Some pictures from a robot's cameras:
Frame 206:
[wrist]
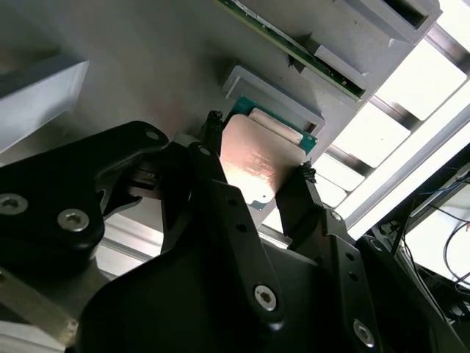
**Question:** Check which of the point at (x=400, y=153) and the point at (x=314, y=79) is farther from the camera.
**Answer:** point at (x=400, y=153)

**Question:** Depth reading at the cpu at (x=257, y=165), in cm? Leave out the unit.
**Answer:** 14.5

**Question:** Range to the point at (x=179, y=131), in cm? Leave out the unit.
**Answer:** 17.4

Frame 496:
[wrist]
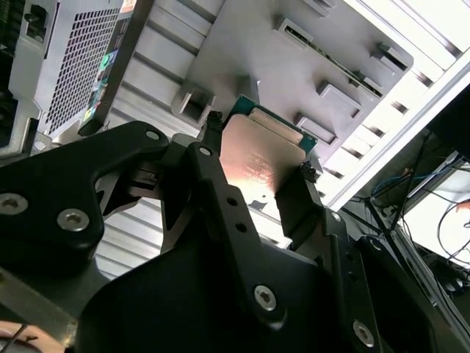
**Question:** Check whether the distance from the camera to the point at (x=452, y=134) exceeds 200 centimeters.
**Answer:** no

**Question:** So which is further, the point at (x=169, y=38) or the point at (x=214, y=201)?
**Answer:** point at (x=169, y=38)

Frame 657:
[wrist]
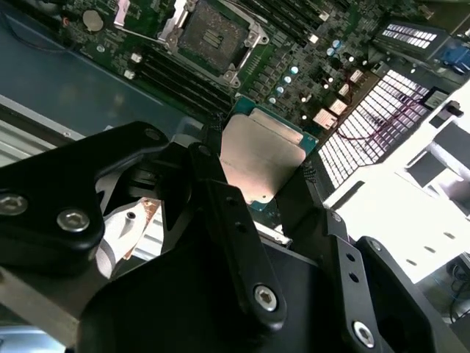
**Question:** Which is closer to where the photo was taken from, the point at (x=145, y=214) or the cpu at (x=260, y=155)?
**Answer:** cpu at (x=260, y=155)

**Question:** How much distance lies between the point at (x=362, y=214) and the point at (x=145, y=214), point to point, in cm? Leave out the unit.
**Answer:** 34.4

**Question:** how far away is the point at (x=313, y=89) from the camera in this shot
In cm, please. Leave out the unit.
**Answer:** 33.5

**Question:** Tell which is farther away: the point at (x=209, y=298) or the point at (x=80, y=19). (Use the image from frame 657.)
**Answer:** point at (x=80, y=19)

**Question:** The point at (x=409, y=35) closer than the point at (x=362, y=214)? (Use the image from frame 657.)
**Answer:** yes

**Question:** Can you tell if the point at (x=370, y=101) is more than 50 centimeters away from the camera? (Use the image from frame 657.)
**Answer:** no

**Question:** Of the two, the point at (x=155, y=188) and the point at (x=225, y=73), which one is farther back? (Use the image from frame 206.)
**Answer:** point at (x=225, y=73)

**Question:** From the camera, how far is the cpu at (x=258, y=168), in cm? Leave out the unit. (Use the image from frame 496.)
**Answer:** 14.7

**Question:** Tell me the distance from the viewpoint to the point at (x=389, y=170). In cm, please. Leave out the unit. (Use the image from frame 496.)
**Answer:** 140.9

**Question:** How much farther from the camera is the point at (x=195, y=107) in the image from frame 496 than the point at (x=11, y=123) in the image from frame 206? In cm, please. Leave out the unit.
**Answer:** 23.4

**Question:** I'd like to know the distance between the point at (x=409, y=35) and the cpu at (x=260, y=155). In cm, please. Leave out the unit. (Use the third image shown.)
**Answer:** 20.6

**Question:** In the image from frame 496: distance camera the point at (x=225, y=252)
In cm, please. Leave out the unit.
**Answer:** 6.9

